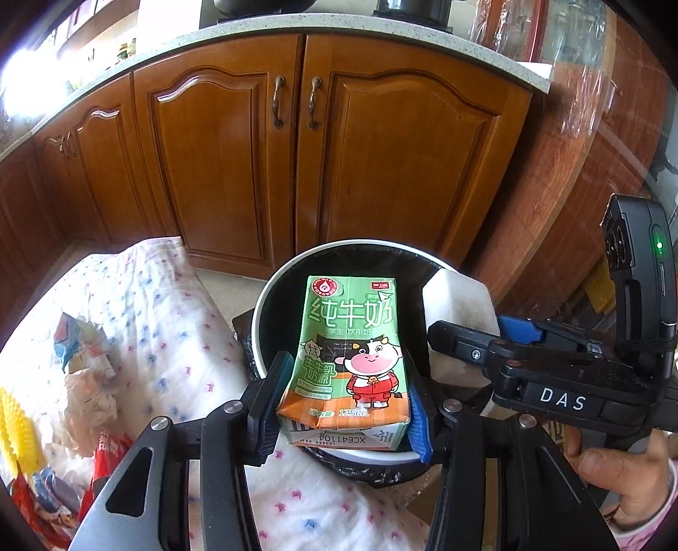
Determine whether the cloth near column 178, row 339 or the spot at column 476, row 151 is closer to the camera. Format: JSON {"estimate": "cloth near column 178, row 339"}
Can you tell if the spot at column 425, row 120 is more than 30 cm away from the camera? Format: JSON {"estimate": true}
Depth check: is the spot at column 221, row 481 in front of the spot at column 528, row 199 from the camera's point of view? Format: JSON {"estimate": true}
